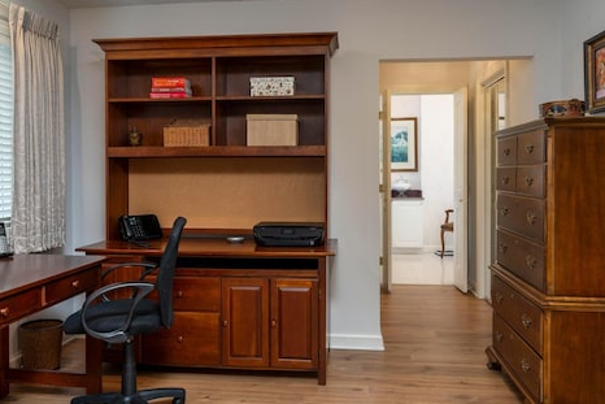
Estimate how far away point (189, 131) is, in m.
3.748
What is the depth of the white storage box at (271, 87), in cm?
368.2
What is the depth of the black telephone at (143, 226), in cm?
381.2
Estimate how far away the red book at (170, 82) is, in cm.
375.8
